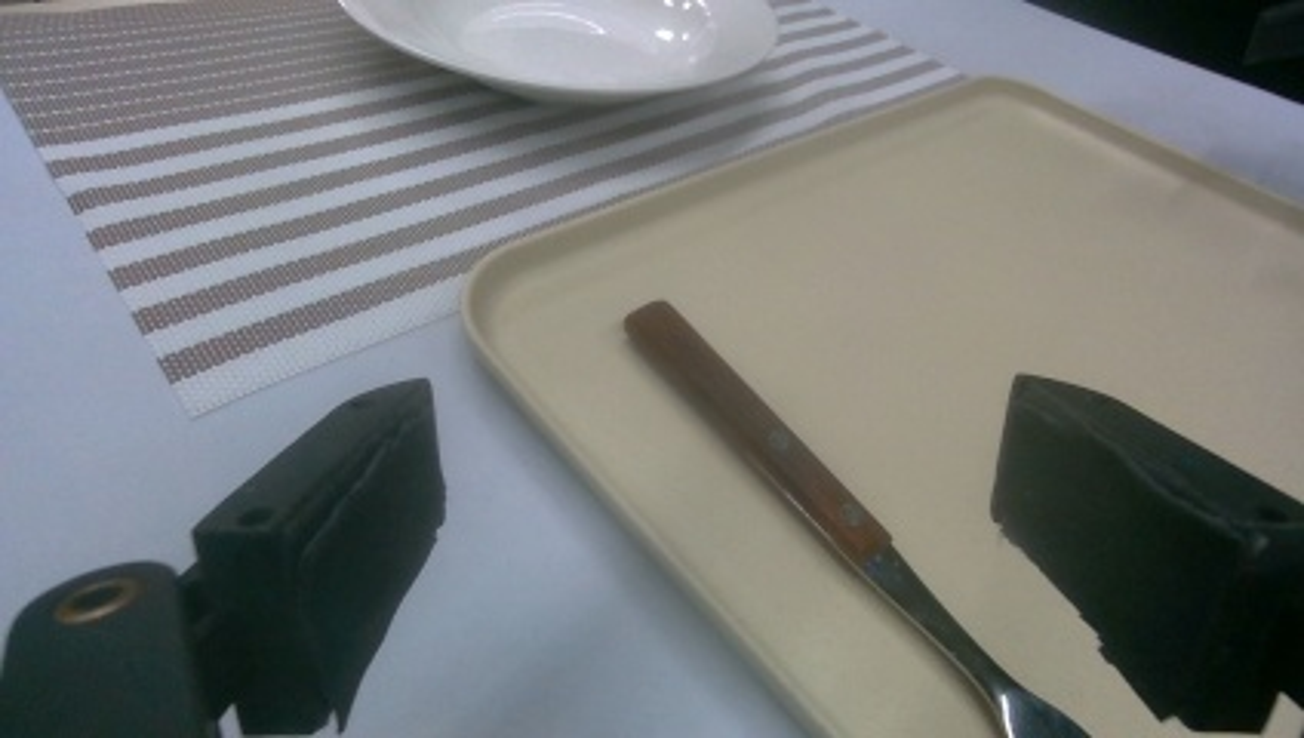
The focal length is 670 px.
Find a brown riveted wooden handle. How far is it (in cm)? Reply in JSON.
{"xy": [678, 349], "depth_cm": 20.1}
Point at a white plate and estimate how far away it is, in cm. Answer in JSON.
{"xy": [555, 50], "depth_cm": 34.5}
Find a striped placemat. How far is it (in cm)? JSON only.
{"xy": [296, 176], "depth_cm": 25.0}
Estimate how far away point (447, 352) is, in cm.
20.3
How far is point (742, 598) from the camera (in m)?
0.160
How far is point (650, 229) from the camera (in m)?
0.255
